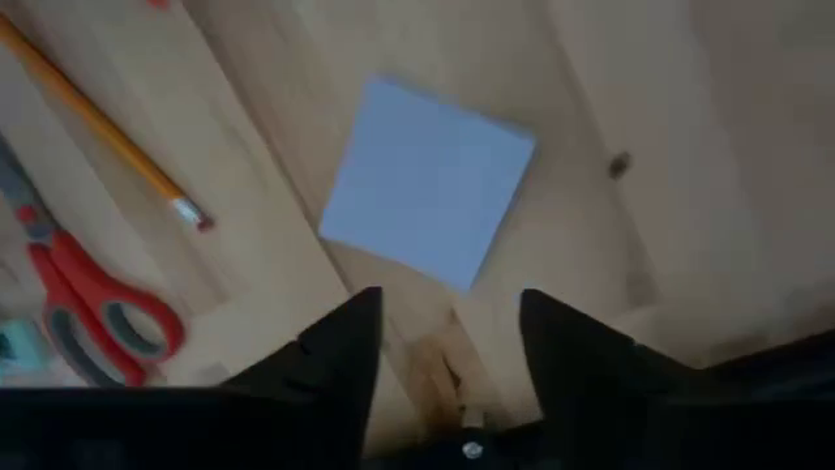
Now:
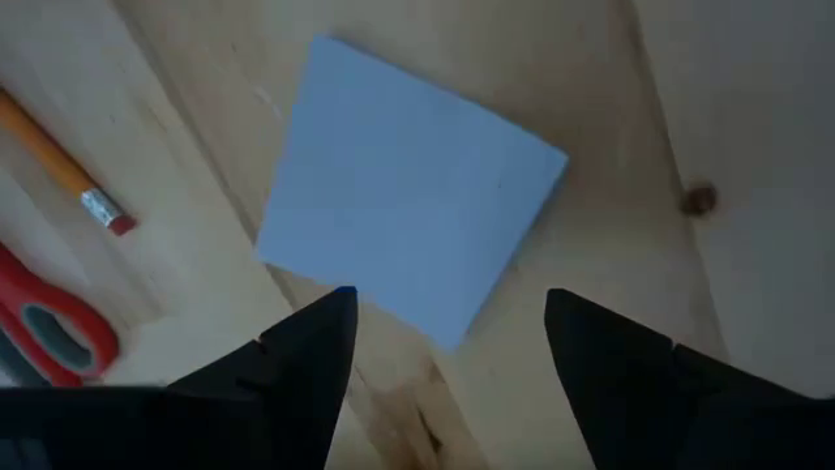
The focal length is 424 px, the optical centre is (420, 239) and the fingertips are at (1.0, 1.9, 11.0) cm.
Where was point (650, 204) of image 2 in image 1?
[589, 171]
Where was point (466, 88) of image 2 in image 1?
[469, 105]
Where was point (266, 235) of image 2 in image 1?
[326, 220]
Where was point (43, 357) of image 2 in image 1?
[114, 349]
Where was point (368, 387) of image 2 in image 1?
[401, 338]
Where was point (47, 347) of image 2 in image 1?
[119, 339]
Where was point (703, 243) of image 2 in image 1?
[626, 196]
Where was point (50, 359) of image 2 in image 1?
[119, 351]
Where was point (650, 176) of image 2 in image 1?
[588, 152]
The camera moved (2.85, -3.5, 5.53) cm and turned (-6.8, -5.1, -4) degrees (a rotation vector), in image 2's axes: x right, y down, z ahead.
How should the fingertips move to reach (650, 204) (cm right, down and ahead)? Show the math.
Match in image 1: (589, 171)
Lens distortion: small
Corrected for the turn = (589, 171) rotated by (6.8, 5.1, 4) degrees = (646, 128)
Disparity in y = 128 - 204 = -76 px
Pixels from centre = 128 - 239 = -111 px
Depth = (focal length * move down - pixels from centre * move ahead) / disparity = (424 * (-3.5) - (-111) * 5.53) / (-76) = (-1484 - (-613.83)) / (-76) = -870.17 / (-76) = 11.4 cm
Right of the camera = (x - centre x) * depth / focal length = (650 - 420) * 11.4 / 424 = 6.2 cm
Down from the camera = (y - centre y) * depth / focal length = (204 - 239) * 11.4 / 424 = -0.9 cm
Offset = (right, down, depth) - fingertips = (6.2, -0.9, 11.4) - (1.0, 1.9, 11.0) = (5.2, -2.8, 0.4) cm
Would the fingertips close on that exact spot? no
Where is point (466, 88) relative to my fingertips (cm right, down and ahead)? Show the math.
Match in image 1: (469, 105)
Lens distortion: small
Corrected for the turn = (469, 105) rotated by (6.8, 5.1, 4) degrees = (523, 50)
Disparity in x = 523 - 466 = 57 px
Pixels from centre = 523 - 420 = 103 px
Depth = (focal length * move right - pixels from centre * move ahead) / disparity = (424 * 2.85 - 103 * 5.53) / 57 = (1208.4 - 569.59) / 57 = 638.81 / 57 = 11.2 cm
Right of the camera = (x - centre x) * depth / focal length = (466 - 420) * 11.2 / 424 = 1.2 cm
Down from the camera = (y - centre y) * depth / focal length = (88 - 239) * 11.2 / 424 = -4.0 cm
Offset = (right, down, depth) - fingertips = (1.2, -4.0, 11.2) - (1.0, 1.9, 11.0) = (0.2, -5.9, 0.2) cm
Would the fingertips close on that exact spot? no
